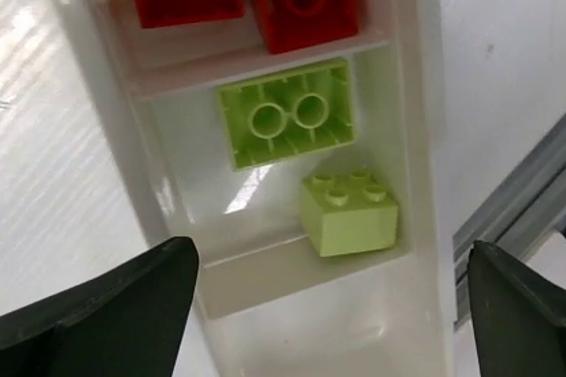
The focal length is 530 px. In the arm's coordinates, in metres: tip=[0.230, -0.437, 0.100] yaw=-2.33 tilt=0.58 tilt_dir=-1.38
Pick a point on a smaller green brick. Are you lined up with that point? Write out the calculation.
Smaller green brick: pixel (349, 211)
Spot straight below the gripper: (262, 161)
Error right in the picture ≈ 0.027 m
Error up in the picture ≈ -0.013 m
Picture right, in the arm's axes = (cos(yaw), sin(yaw)) = (cos(-2.33), sin(-2.33)) = (-0.688, -0.725)
Picture up, in the arm's axes = (-sin(yaw), cos(yaw)) = (0.725, -0.688)
Move = error right × picture right + error up × picture up = 0.027 × (-0.688, -0.725) + (-0.013) × (0.725, -0.688) = (-0.028, -0.011) m
New position = tip + move = (0.230, -0.437) + (-0.028, -0.011) = (0.202, -0.448) m
Length of the move = √((-0.028)² + (-0.011)²) = 0.030 m
Lined up (within 0.02 m)? 0.030 ≥ 0.02, so no
